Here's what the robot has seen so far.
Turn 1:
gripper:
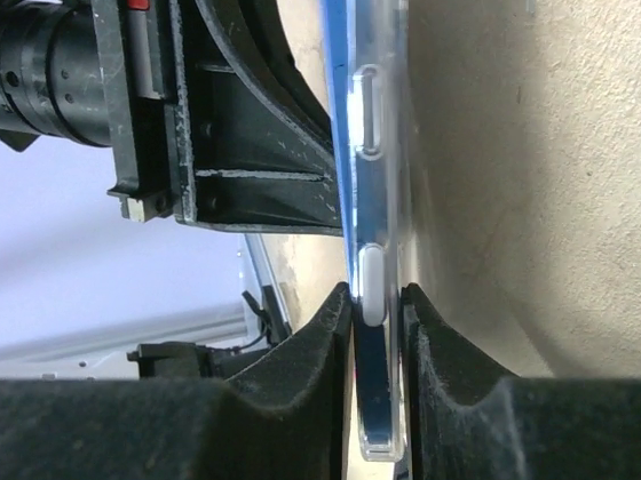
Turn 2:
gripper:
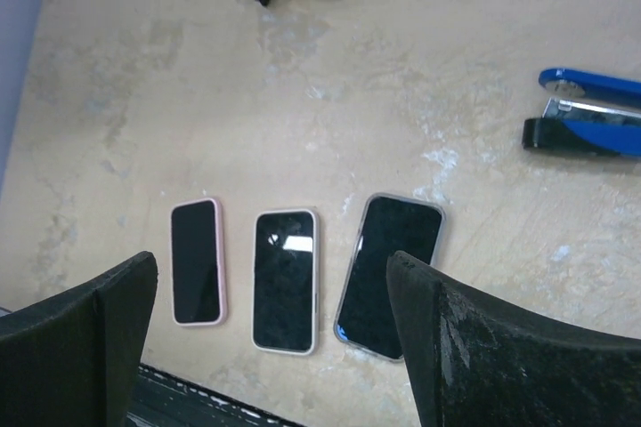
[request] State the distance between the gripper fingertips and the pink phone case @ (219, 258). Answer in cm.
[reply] I'd put it at 31.4 centimetres.
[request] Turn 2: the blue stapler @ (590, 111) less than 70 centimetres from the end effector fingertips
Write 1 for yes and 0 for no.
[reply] 1
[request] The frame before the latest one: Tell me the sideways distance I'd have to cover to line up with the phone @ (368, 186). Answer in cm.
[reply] That's 0.2 centimetres to the left.
